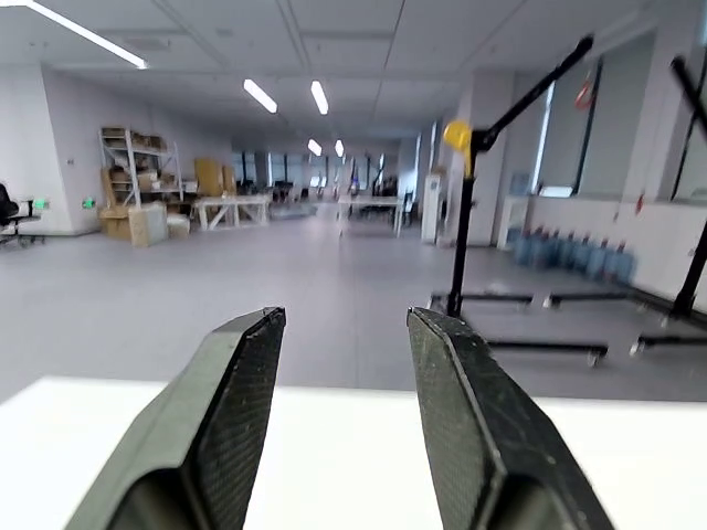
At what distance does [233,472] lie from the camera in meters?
0.062

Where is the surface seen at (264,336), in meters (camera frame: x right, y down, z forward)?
(-0.021, 0.011, 0.080)

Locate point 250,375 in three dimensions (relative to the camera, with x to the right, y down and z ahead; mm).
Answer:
(-22, 18, 71)

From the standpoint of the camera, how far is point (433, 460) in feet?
0.242

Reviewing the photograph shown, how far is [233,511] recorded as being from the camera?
0.064 meters

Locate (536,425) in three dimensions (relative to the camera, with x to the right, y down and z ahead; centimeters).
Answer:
(3.0, 2.2, 5.4)

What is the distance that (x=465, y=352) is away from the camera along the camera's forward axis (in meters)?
0.068

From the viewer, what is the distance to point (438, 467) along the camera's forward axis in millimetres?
72

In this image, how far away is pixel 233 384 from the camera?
6.4cm

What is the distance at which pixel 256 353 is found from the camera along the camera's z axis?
75 millimetres

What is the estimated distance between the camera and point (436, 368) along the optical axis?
7.5 cm

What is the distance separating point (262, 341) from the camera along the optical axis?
0.259 feet
